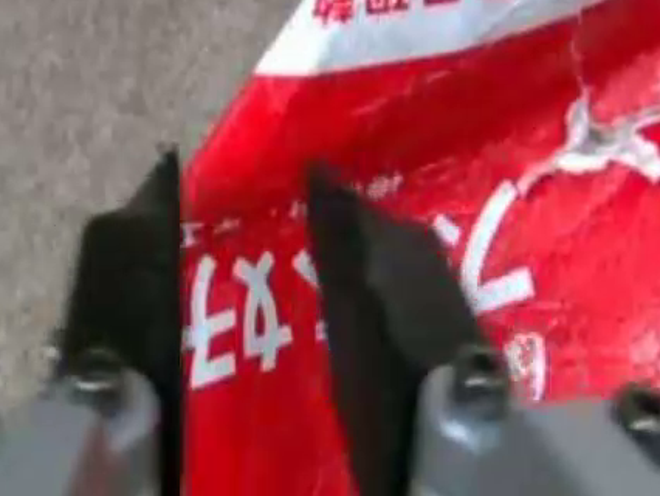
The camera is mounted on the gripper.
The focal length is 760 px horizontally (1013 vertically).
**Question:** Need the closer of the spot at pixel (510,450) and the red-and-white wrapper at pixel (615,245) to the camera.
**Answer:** In the comparison between the spot at pixel (510,450) and the red-and-white wrapper at pixel (615,245), the closer to the camera is the spot at pixel (510,450).

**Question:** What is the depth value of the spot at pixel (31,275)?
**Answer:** The spot at pixel (31,275) is at a depth of 18.9 centimetres.

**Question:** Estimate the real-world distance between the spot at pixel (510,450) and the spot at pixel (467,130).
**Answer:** A straight line from the spot at pixel (510,450) to the spot at pixel (467,130) would be 8.6 centimetres long.

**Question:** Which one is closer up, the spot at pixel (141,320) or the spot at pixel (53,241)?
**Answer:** Between the spot at pixel (141,320) and the spot at pixel (53,241), the one more in the foreground is the spot at pixel (141,320).

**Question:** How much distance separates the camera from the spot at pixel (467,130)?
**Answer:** From the look of it, the spot at pixel (467,130) is 16.2 centimetres from the camera.

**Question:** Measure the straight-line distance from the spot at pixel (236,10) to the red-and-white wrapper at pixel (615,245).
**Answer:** distance from the spot at pixel (236,10) to the red-and-white wrapper at pixel (615,245) is roughly 11.1 centimetres

